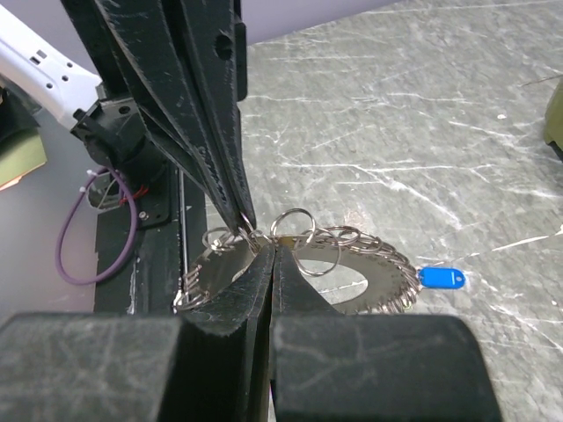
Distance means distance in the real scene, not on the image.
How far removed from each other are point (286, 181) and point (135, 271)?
0.771ft

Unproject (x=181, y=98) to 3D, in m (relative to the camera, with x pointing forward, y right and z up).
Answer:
(0.137, -0.042, 0.044)

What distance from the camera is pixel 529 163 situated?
43.3 centimetres

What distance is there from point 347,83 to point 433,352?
0.581 m

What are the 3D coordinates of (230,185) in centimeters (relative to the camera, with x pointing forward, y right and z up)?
(15.5, -2.6, 1.1)

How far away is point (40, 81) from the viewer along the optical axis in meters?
0.372

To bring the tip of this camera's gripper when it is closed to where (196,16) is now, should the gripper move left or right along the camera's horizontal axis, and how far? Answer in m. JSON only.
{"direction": "left", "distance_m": 0.029}

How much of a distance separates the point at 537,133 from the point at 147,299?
55.1 centimetres

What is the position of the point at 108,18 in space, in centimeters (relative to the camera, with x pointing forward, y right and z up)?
(11.6, -6.1, 6.5)

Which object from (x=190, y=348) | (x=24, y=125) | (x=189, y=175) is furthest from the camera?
(x=24, y=125)

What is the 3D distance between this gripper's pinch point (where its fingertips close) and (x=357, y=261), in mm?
61

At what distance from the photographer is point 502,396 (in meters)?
0.320

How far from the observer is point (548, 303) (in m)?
0.351

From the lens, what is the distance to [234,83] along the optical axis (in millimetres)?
144

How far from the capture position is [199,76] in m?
0.137

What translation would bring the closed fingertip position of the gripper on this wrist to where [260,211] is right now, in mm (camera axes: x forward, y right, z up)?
(322, -32, 15)

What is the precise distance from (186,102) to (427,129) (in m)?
0.429

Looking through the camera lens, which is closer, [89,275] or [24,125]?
[89,275]

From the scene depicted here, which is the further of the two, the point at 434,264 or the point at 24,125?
the point at 24,125

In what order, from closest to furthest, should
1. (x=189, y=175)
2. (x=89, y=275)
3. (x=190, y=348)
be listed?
(x=190, y=348)
(x=189, y=175)
(x=89, y=275)

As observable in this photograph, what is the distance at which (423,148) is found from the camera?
1.553ft

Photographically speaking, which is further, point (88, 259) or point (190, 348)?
point (88, 259)

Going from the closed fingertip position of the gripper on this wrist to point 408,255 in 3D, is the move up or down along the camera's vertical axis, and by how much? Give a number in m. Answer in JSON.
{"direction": "down", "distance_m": 0.035}

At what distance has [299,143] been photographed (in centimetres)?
51.8

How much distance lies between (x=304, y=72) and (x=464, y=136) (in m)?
0.282

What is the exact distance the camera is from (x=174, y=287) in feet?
1.435

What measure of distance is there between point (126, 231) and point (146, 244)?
0.131ft
